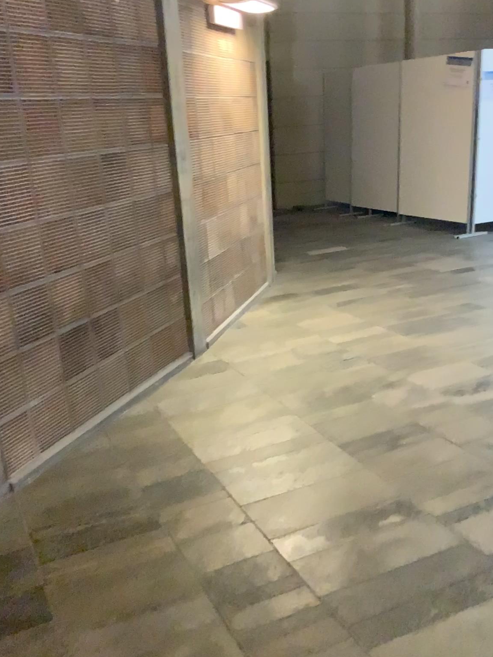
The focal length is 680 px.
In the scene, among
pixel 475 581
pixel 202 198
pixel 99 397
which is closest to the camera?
pixel 475 581

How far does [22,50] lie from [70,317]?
1.15 m

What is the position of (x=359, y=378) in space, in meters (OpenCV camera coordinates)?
(0.64, 0.28, 3.86)

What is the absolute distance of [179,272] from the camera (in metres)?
4.17

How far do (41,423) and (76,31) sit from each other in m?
1.76

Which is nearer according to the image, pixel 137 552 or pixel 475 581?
pixel 475 581

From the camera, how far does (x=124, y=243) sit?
359cm

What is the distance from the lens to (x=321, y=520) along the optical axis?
2.54 metres

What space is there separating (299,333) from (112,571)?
263 cm

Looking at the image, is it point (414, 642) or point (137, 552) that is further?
point (137, 552)

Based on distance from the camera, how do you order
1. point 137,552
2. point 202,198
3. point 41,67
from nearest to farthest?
point 137,552
point 41,67
point 202,198

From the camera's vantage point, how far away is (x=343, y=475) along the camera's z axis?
9.34 ft

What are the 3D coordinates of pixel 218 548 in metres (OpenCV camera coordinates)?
(-0.10, 0.78, 2.41)

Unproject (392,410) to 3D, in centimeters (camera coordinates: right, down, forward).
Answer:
(73, 42, 342)

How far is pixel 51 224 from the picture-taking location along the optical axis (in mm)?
3042

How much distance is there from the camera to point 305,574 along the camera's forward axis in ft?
7.36

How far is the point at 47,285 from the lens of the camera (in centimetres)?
304

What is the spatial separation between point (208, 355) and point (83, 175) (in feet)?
5.01

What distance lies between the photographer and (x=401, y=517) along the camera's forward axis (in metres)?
2.52

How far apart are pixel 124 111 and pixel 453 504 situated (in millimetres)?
2440

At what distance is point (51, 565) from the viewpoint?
2.37 meters

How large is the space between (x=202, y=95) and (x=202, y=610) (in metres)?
3.36
